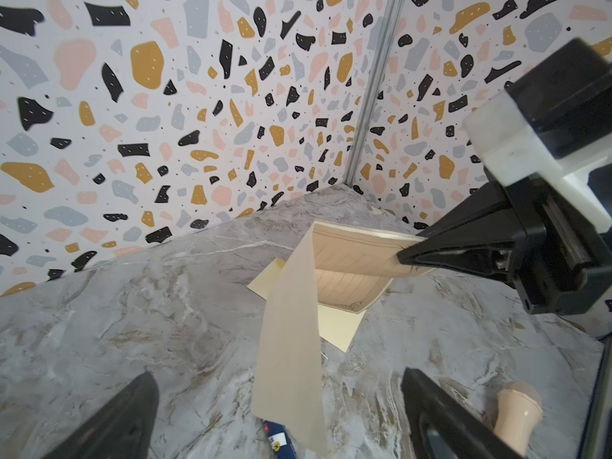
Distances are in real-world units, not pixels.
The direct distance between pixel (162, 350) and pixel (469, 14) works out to 90.8cm.
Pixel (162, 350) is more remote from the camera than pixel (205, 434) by 6.9cm.
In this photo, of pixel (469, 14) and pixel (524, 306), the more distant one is pixel (469, 14).
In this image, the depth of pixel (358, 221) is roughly 76.6cm.
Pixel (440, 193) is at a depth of 78.5cm.
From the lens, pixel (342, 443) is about 34.0cm away.
